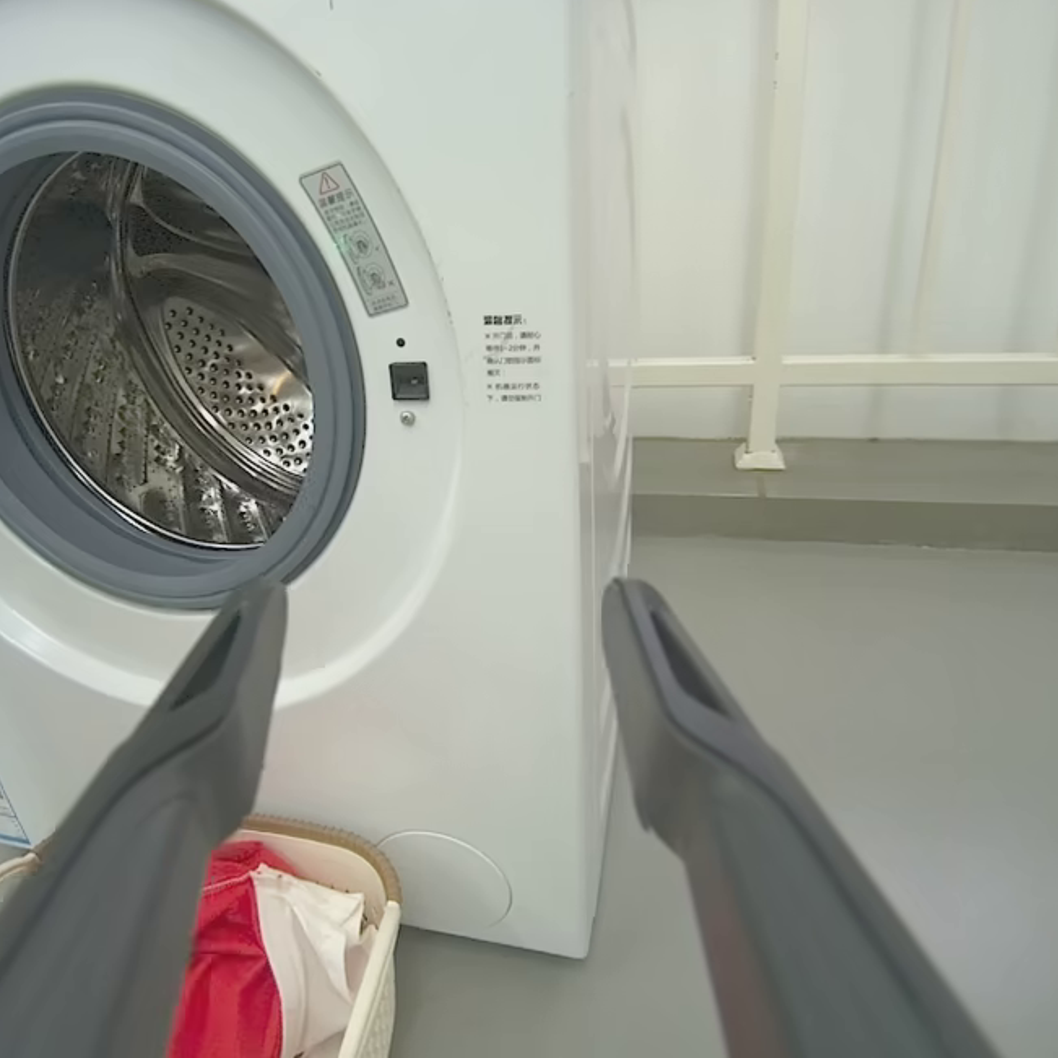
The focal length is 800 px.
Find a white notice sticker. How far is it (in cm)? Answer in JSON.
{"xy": [329, 186], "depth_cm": 40.8}
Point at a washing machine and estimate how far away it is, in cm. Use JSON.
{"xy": [119, 329], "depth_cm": 85.1}
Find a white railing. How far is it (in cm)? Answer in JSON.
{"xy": [769, 369], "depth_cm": 120.7}
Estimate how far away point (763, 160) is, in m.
1.129
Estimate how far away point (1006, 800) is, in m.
0.708
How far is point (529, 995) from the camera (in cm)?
59.0
